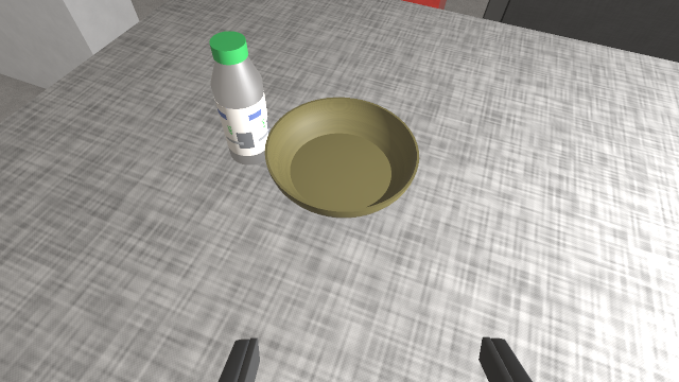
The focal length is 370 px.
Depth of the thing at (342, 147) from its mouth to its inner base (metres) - 0.034 metres
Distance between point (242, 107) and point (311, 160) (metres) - 0.095 metres
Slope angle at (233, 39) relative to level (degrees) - 0 deg
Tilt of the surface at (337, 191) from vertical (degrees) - 90 deg
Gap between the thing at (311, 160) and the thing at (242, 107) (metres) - 0.006 metres
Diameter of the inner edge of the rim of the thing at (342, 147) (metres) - 0.148 metres
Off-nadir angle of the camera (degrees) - 36 deg
